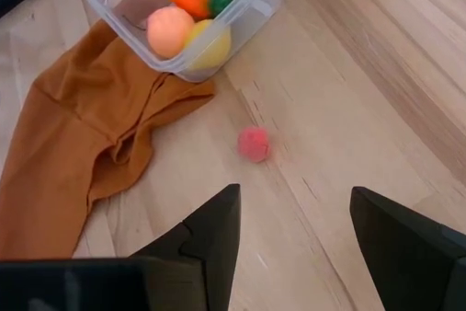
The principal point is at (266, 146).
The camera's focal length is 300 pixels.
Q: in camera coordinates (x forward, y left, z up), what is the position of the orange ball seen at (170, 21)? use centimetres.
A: (30.2, 9.4, 12.8)
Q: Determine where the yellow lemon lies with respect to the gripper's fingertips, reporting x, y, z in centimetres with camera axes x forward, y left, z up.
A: (18.4, 6.0, 10.6)
